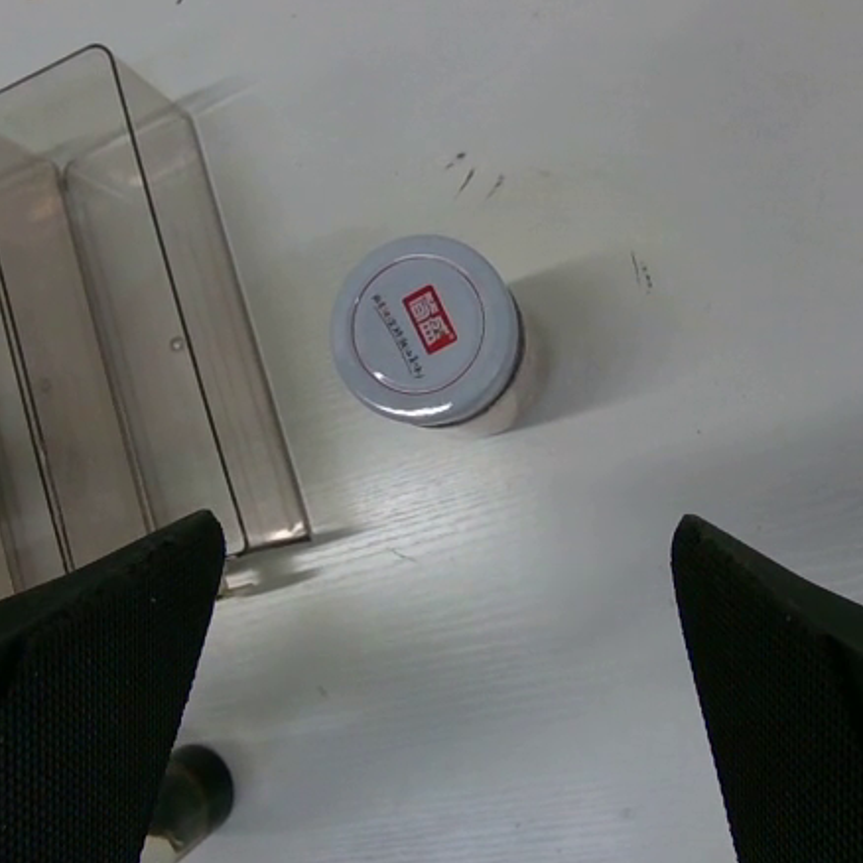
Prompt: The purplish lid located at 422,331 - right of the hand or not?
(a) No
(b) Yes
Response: a

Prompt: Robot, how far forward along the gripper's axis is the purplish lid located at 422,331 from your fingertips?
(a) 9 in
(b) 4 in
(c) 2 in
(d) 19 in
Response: b

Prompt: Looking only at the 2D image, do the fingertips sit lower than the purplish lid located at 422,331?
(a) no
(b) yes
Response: b

